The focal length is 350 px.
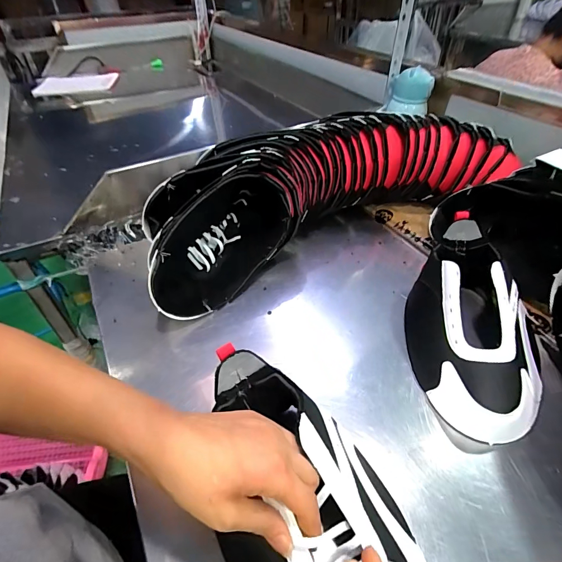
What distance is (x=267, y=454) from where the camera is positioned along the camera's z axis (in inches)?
9.36

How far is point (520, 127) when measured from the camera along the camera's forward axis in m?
0.612

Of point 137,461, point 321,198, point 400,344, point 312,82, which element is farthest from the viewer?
point 312,82

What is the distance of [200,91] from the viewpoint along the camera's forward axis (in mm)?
1702

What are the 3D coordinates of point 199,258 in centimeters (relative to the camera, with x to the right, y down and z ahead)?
(-11.9, -3.3, 51.7)

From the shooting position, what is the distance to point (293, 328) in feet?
1.550

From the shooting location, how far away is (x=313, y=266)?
56.7 cm

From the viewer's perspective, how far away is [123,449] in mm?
233

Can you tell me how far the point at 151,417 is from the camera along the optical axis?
0.797 ft

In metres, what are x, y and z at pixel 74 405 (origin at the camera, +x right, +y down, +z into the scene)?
(-0.143, 0.086, 0.244)

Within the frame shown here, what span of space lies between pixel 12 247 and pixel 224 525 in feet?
1.964

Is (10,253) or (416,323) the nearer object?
(416,323)

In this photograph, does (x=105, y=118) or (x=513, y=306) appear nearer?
(x=513, y=306)

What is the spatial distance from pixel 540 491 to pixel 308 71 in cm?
112.6

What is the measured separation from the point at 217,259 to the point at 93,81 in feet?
5.024

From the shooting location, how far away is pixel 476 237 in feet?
1.591

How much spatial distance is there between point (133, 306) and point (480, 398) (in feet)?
1.426

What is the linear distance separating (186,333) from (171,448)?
0.825 feet

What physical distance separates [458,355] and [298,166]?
35.7 cm

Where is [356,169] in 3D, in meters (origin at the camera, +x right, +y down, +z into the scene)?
(0.125, -0.184, 0.584)

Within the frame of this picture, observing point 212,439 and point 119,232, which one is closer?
point 212,439

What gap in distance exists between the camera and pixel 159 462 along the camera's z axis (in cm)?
22.6

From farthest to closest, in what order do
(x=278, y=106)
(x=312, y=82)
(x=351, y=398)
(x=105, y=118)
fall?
(x=105, y=118) > (x=278, y=106) > (x=312, y=82) > (x=351, y=398)
